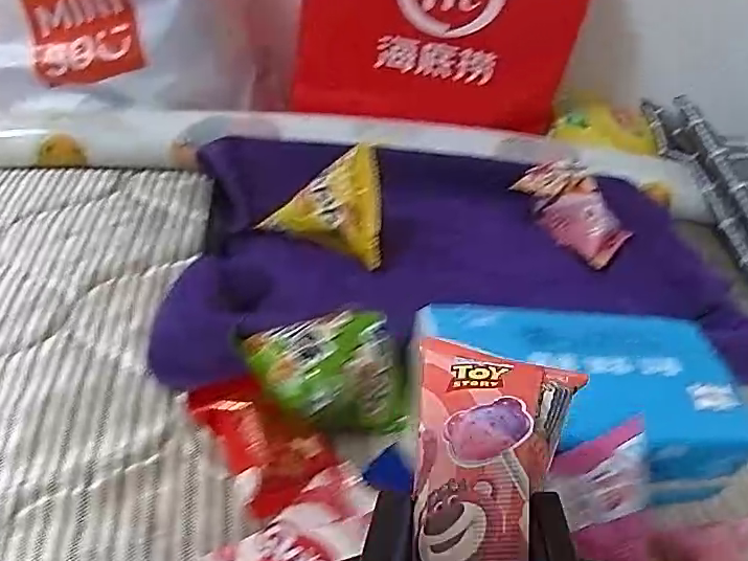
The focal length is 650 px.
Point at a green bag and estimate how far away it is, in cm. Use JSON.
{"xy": [326, 369], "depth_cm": 24.8}
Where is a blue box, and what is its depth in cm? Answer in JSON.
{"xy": [604, 380], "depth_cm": 27.6}
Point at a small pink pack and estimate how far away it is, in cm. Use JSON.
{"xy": [583, 218], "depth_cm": 45.5}
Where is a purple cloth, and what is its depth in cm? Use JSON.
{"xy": [457, 249], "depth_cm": 43.3}
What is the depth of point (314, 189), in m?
0.380
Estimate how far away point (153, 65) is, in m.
0.400
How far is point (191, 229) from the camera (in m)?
0.390
